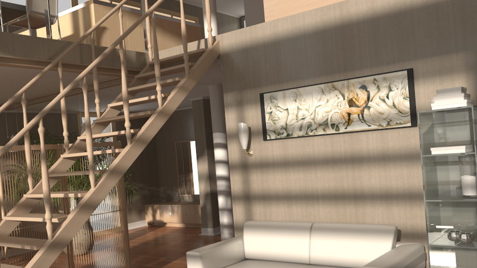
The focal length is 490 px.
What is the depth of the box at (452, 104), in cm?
350.9
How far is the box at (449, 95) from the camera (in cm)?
351.1
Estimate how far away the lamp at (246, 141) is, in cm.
512.5
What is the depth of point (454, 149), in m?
3.496
